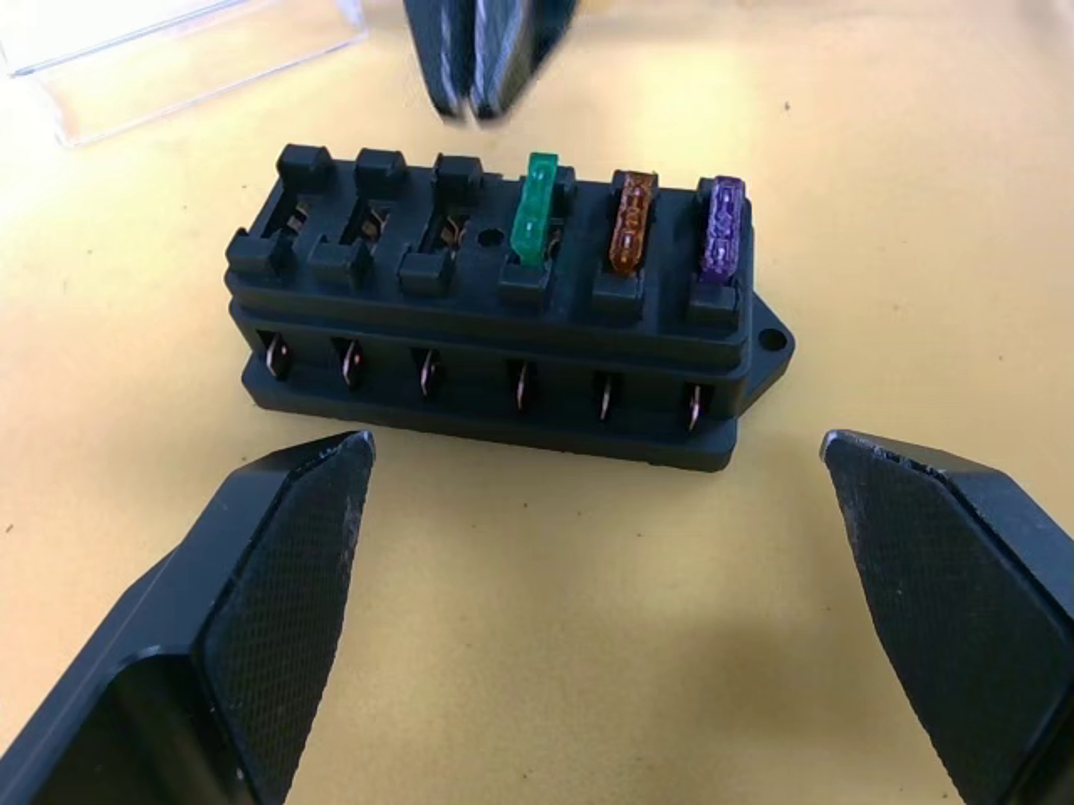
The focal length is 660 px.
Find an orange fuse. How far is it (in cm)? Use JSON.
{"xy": [630, 220], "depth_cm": 10.7}
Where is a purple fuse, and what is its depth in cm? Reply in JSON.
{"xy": [720, 223], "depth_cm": 10.4}
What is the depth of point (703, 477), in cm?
11.7
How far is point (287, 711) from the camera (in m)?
0.07
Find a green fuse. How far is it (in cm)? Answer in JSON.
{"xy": [537, 207], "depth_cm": 10.8}
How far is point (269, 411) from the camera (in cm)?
13.2
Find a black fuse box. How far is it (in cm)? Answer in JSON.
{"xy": [504, 317], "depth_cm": 10.6}
